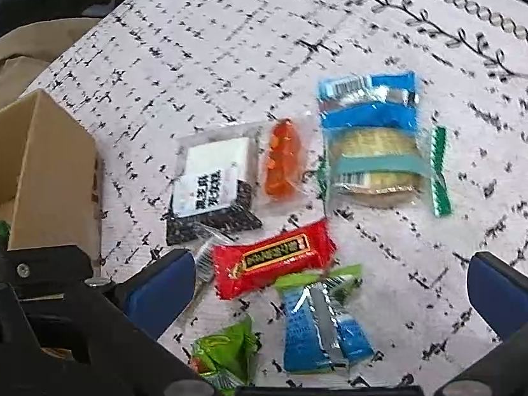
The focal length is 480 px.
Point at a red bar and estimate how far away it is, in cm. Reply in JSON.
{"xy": [275, 260], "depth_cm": 25.2}
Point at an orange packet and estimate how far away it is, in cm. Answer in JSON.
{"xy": [282, 161], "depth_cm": 28.6}
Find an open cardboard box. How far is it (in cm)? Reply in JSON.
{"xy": [55, 161], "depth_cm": 30.4}
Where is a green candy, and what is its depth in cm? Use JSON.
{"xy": [227, 352], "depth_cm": 21.7}
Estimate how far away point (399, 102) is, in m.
0.293
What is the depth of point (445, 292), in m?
0.226
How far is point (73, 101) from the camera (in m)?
0.462
